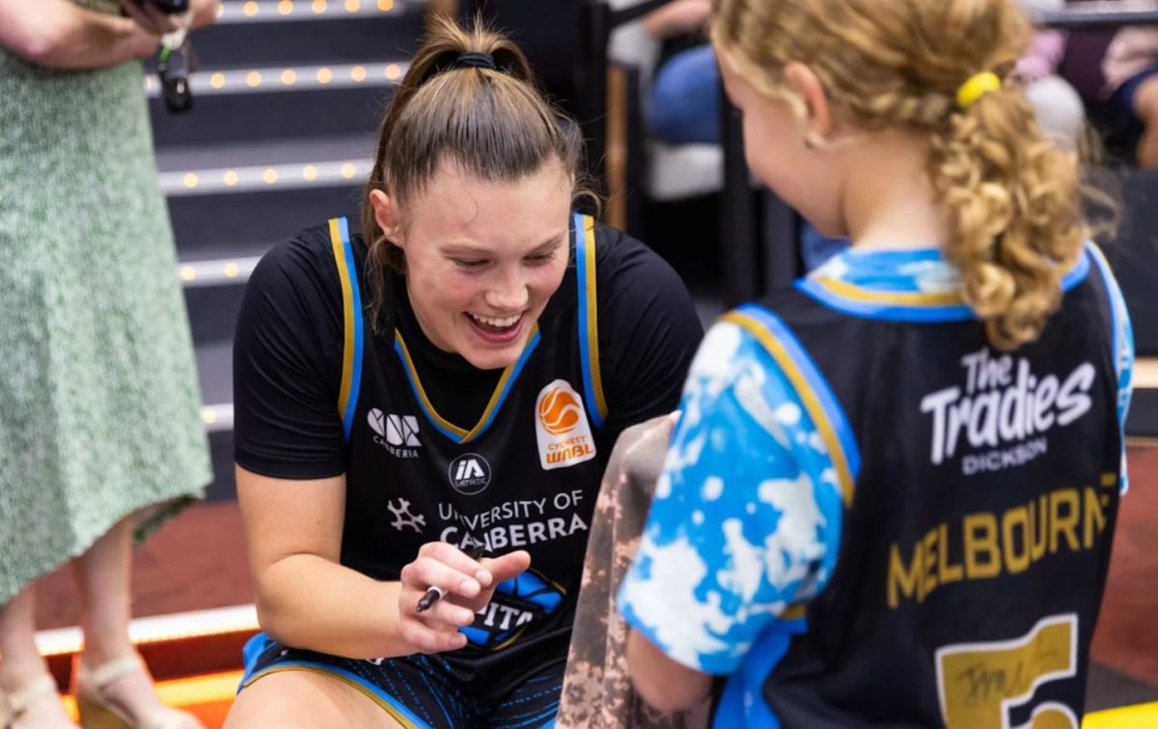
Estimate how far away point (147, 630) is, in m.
2.494
